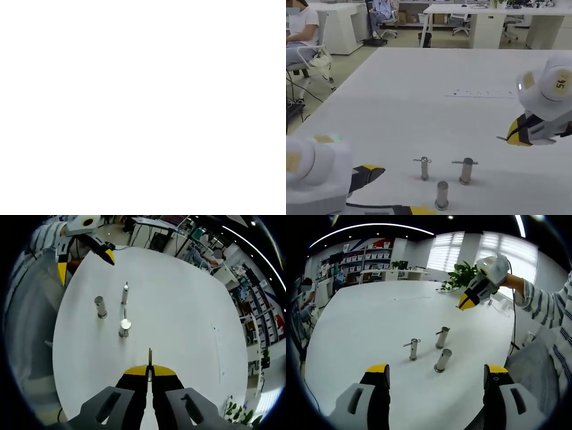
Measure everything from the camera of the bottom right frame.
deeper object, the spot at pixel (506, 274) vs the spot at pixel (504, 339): The spot at pixel (504, 339)
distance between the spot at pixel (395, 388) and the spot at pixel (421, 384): 58 mm
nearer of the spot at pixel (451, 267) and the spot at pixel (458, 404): The spot at pixel (458, 404)
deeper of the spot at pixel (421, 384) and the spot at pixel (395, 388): The spot at pixel (421, 384)
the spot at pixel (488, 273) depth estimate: 172 mm
